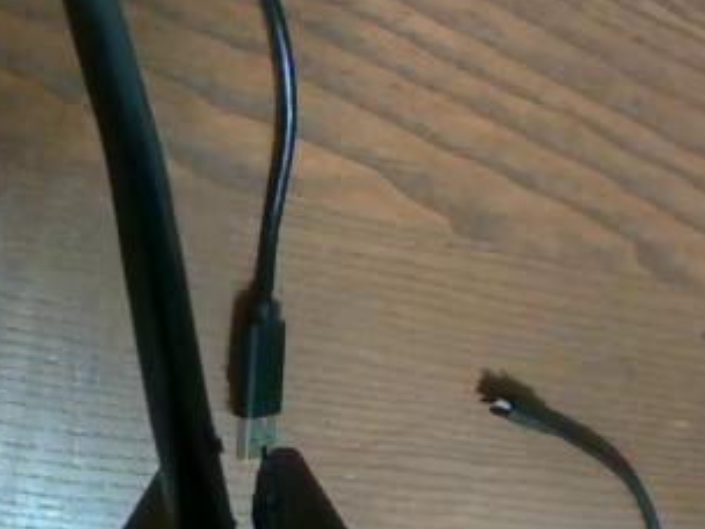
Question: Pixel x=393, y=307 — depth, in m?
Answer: Roughly 0.242 m from the viewpoint.

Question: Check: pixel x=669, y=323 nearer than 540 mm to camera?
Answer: Yes

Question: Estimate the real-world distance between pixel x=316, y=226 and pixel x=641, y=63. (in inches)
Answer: Somewhere around 5.1 in.

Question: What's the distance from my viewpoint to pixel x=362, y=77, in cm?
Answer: Roughly 22.0 cm from the viewpoint.

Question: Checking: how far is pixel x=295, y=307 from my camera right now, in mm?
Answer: That's 226 mm.

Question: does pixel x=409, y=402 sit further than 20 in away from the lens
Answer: No

